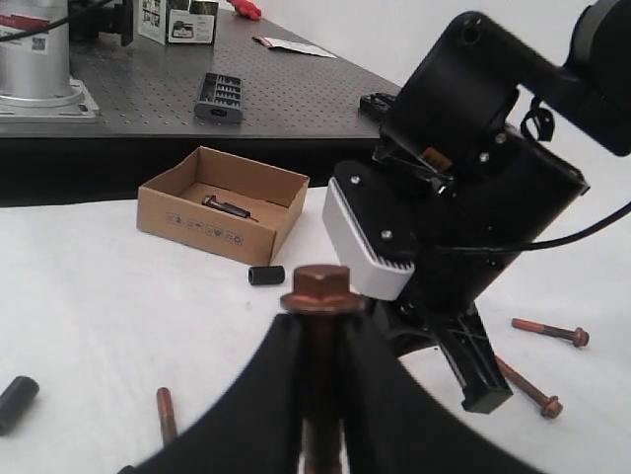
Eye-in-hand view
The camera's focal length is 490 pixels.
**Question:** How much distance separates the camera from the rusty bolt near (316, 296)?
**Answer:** 4.4in.

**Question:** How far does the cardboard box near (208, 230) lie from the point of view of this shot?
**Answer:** 19.0in.

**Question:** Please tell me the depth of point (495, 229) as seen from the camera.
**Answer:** 9.4in.

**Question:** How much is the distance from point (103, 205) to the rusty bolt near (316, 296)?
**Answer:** 18.7in.

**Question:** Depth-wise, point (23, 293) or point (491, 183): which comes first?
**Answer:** Point (491, 183).

